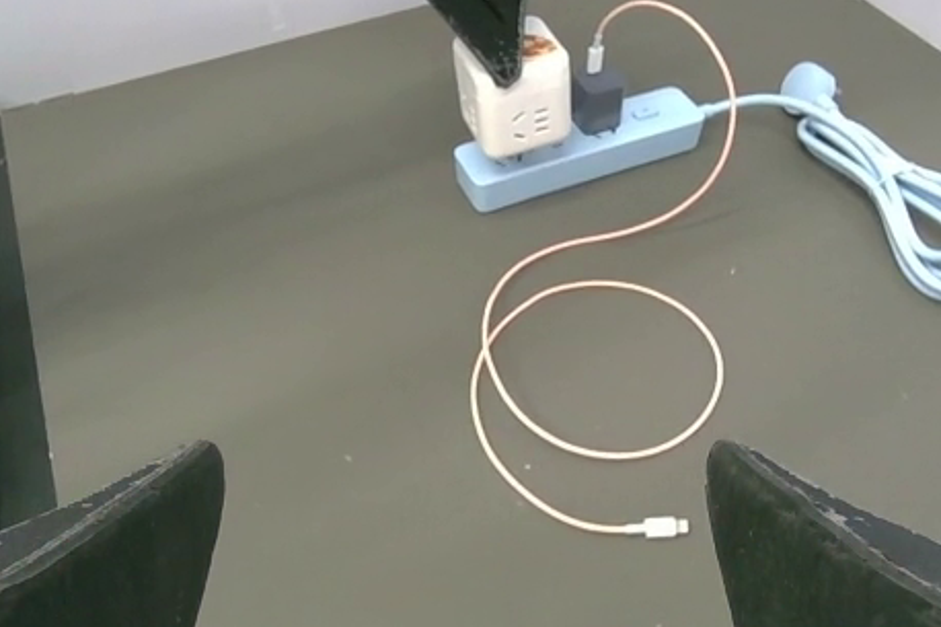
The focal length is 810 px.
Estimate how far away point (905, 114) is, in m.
0.595
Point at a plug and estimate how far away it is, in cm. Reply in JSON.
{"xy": [522, 118], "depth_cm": 46.6}
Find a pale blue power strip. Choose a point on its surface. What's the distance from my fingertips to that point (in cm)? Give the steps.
Where the fingertips would meet: pixel (464, 461), depth ≈ 14.9 cm
Pale blue power strip: pixel (660, 128), depth ≈ 54.3 cm
Ahead = object depth − fingertip depth = 54.3 − 14.9 = 39.4 cm
Right of the fingertips ≈ 12.2 cm
Down from the fingertips ≈ -17.1 cm
Total distance = √(ahead² + right² + down²) = √(39.4² + 12.2² + (-17.1)²) = 44.6 cm
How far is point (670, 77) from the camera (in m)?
0.626
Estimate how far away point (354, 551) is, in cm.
38.6
